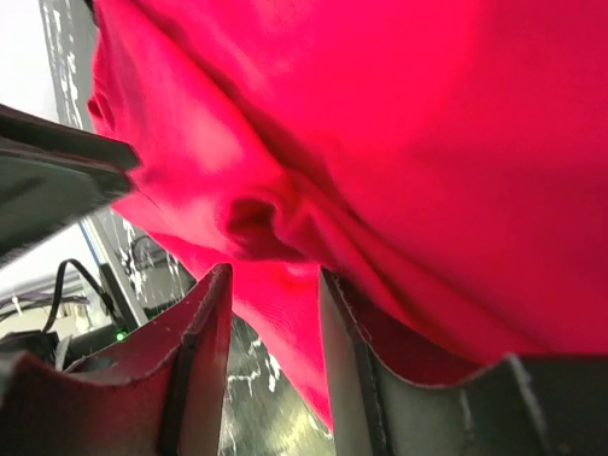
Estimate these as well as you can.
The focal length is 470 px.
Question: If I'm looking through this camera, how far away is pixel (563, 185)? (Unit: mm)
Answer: 84 mm

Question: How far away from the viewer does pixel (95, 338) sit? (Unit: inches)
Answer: 19.0 in

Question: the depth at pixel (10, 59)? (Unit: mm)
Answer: 499 mm

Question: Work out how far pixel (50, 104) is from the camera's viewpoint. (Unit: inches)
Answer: 21.9 in

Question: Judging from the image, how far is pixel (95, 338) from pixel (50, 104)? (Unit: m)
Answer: 0.293 m

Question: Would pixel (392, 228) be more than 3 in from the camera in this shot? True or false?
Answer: True

